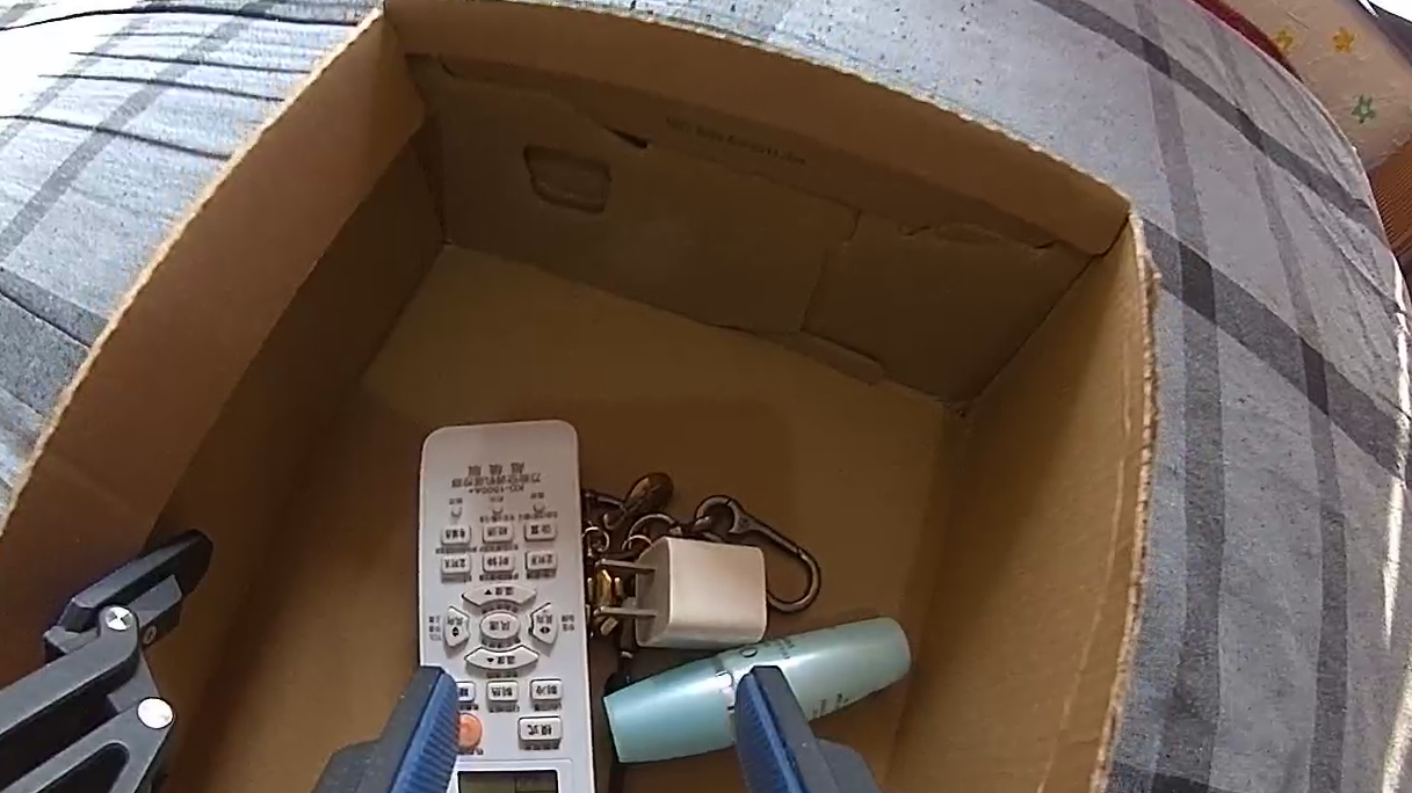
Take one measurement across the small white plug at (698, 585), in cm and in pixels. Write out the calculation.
Real size ≈ 2.9 cm
Edges: (698, 540), (698, 649)
Size in the image = 649 − 540 = 109 px
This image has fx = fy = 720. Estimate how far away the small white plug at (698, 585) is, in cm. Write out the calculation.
Depth = focal length × real size / size in the image = 720 × 2.9 / 109 = 19.2 cm
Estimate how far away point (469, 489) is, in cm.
20.3
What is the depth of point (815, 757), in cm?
8.6
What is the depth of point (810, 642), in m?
0.187
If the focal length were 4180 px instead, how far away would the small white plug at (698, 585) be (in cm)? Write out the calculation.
Depth = focal length × real size / size in the image = 4180 × 2.9 / 109 = 111.2 cm
